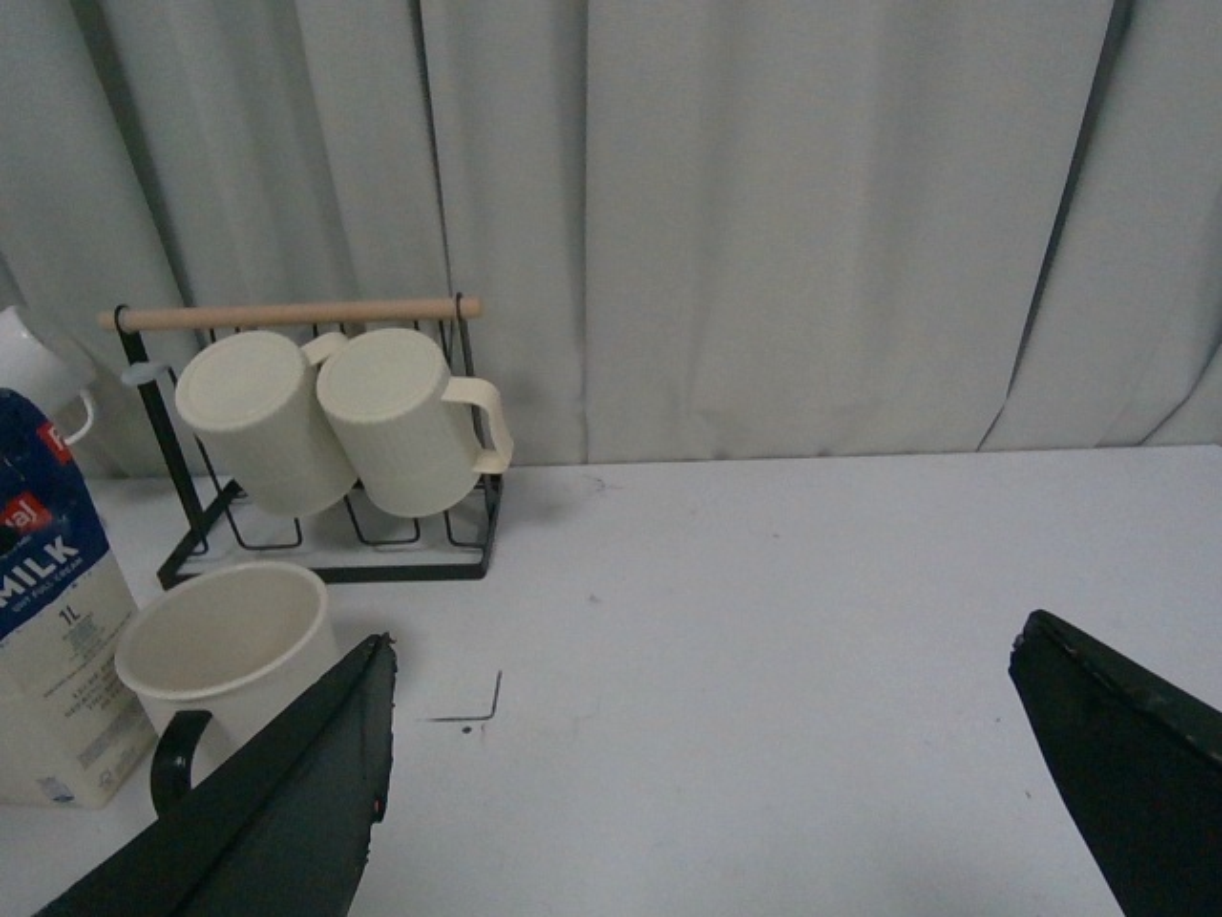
Question: Length of the cup seen at (396, 409) (longest side), in millimeters? Return JSON.
Answer: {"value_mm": 117}

Question: Could you estimate how far the cup seen at (396, 409) is from the camera, in millimeters? Return JSON.
Answer: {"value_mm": 425}

Question: Looking at the cup seen at (396, 409), how wide is it, in millimeters? Return JSON.
Answer: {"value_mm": 82}

